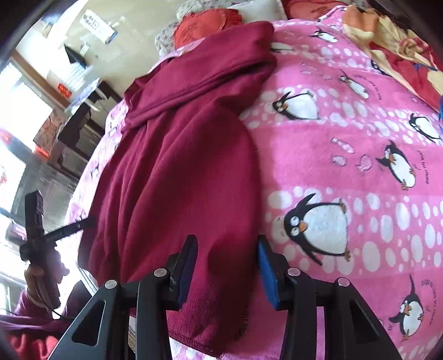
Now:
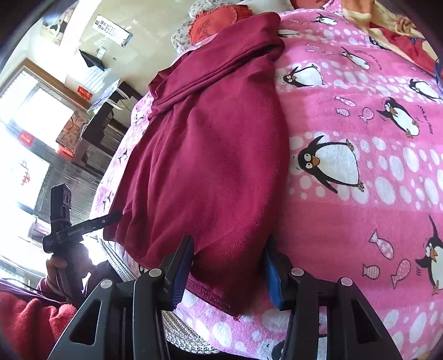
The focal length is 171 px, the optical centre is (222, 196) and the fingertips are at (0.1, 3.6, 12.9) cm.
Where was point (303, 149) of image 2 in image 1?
[290, 211]
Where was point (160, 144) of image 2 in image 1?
[131, 167]
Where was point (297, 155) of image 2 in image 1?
[283, 217]
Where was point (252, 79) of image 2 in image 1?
[235, 102]
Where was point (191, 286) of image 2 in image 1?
[174, 335]
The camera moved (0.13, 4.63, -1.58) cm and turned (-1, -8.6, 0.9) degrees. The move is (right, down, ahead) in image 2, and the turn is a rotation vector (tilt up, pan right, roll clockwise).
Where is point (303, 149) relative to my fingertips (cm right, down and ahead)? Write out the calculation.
In image 1: (290, 211)
Lens distortion: too large to triangulate
Estimated depth: about 12.7 cm
Right of the camera: about 6.7 cm
Down from the camera: about -3.9 cm
Offset = (right, down, depth) - fingertips = (6.7, -3.9, 12.7) - (0.1, 3.6, 12.9) = (6.6, -7.5, -0.2) cm
Between the fingers? no
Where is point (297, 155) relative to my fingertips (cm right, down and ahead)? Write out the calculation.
In image 1: (283, 217)
Lens distortion: too large to triangulate
Estimated depth: about 12.8 cm
Right of the camera: about 6.2 cm
Down from the camera: about -3.4 cm
Offset = (right, down, depth) - fingertips = (6.2, -3.4, 12.8) - (0.1, 3.6, 12.9) = (6.1, -7.0, -0.1) cm
Between the fingers? no
